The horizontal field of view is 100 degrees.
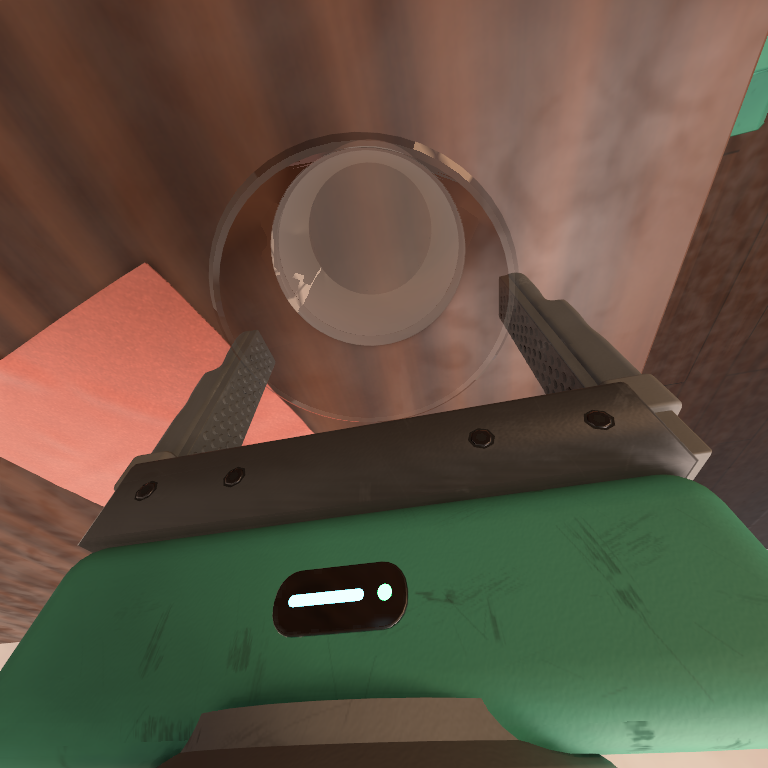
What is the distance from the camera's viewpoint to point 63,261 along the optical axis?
0.161 metres

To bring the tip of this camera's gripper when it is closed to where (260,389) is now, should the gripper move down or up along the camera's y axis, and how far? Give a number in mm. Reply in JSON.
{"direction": "down", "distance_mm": 31}

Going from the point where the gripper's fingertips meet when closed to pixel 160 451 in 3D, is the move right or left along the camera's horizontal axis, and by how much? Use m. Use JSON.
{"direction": "left", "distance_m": 0.065}

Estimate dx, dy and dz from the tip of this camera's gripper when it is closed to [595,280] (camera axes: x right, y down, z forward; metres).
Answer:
(0.118, -0.027, 0.023)

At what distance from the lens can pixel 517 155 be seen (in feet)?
0.449

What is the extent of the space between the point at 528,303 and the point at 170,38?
15.8cm

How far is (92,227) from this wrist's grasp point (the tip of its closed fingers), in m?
0.143

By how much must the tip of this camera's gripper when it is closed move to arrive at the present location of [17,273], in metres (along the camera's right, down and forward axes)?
(-0.186, -0.028, 0.015)

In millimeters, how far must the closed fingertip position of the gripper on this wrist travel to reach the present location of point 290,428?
130

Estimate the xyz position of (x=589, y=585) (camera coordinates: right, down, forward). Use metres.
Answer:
(0.025, 0.025, 0.039)

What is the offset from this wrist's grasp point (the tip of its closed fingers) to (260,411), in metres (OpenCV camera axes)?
(-0.086, 0.049, 0.080)

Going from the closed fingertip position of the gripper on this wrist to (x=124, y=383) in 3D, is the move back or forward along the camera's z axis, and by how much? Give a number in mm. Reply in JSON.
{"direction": "forward", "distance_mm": 62}

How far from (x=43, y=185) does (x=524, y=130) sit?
0.684 ft

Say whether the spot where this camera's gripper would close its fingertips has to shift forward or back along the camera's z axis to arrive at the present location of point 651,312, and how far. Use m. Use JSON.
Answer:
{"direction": "forward", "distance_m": 0.036}

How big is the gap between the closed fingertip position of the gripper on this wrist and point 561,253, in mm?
102

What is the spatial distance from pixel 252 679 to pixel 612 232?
0.207 m

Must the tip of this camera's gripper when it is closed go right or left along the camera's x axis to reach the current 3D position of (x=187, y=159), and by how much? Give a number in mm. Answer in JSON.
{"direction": "left", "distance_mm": 80}

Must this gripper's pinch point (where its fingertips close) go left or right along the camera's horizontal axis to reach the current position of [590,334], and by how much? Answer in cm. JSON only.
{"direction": "right", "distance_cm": 6.4}

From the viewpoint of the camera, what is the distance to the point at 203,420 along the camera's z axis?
0.106 metres

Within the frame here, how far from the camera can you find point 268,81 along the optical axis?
0.121 metres
